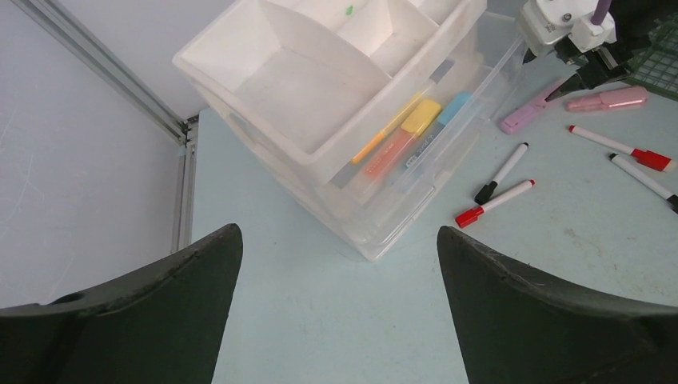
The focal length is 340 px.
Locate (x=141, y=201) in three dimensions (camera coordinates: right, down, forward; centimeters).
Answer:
(-32.9, 1.3, 56.6)

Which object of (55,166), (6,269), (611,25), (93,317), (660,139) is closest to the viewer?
(93,317)

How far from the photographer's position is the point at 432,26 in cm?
28.3

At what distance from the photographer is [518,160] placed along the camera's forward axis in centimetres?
43.7

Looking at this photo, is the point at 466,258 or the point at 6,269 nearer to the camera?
the point at 466,258

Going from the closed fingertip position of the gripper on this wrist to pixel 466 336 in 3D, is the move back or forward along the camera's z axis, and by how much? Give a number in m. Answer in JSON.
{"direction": "back", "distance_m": 0.034}

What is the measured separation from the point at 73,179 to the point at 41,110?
3.75 inches

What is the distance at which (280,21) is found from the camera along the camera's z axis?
319 mm

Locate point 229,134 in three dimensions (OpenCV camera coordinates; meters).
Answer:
(-0.204, -0.109, 0.631)

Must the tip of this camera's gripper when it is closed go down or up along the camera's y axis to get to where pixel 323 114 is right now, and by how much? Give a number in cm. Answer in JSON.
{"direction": "up", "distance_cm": 8.5}

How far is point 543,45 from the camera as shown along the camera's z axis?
27.6 centimetres

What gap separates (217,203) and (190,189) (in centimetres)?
9.8

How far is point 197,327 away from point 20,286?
15.46 inches

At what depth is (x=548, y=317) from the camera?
0.230 ft

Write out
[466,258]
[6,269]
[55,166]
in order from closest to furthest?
[466,258]
[6,269]
[55,166]

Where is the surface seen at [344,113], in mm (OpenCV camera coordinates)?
(4, -67, 287)

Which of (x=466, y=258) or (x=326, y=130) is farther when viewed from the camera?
(x=326, y=130)

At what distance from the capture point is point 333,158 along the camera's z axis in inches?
9.79

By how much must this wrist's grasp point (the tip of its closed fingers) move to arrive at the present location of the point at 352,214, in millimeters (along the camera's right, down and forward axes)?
(13, 1, 168)

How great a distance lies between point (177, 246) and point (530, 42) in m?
0.575

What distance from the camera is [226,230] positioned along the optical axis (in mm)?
136

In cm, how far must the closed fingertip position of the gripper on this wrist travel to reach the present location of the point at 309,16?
24.1

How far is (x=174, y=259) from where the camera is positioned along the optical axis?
103mm

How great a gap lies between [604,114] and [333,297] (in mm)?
416

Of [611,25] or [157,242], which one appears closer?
[611,25]

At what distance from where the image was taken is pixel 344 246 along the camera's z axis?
45.7cm

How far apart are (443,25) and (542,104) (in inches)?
10.35
